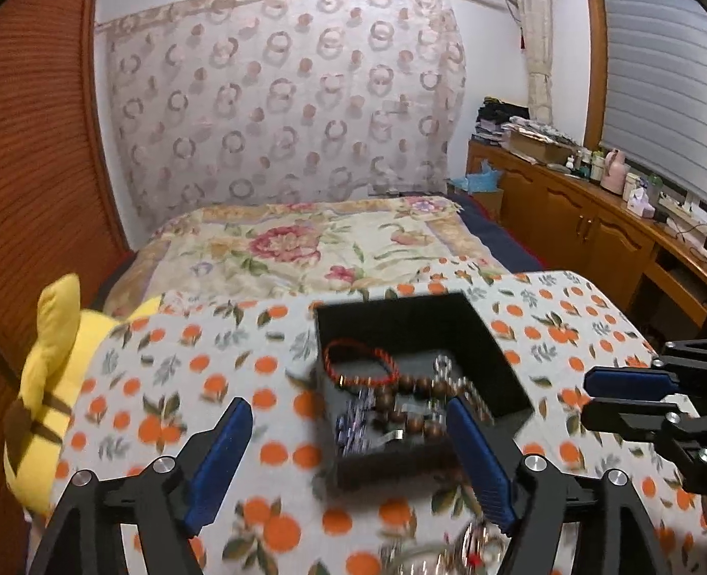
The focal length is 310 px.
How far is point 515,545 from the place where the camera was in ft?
0.136

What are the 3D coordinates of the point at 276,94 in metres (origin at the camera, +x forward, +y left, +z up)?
(1.619, 0.459, 1.190)

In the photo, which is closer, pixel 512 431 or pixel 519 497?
pixel 519 497

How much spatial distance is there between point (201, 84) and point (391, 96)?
118.4 centimetres

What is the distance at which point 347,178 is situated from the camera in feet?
6.662

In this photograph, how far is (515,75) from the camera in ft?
5.655

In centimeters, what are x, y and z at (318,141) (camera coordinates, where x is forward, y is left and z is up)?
(184.8, 21.7, 94.0)

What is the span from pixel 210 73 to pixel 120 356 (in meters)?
1.906

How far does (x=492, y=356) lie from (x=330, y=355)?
0.431 ft

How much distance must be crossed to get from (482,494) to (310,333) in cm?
24.2

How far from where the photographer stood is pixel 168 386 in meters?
0.238

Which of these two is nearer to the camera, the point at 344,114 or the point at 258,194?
the point at 344,114

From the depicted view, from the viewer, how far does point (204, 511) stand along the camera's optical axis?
0.059 metres

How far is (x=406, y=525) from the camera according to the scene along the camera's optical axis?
154 mm

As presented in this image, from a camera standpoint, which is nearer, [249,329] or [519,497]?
[519,497]

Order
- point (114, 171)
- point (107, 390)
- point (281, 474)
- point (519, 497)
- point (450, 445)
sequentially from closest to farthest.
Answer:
point (519, 497)
point (450, 445)
point (281, 474)
point (107, 390)
point (114, 171)

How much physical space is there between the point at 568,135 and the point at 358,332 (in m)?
2.100

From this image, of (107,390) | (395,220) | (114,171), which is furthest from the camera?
(114,171)

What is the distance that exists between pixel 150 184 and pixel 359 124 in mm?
1419

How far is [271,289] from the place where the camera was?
0.835m

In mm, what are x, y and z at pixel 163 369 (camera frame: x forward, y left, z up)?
(254, 183, -74)

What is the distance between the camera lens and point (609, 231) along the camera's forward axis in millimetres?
1047

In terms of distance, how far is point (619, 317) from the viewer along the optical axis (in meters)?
0.326
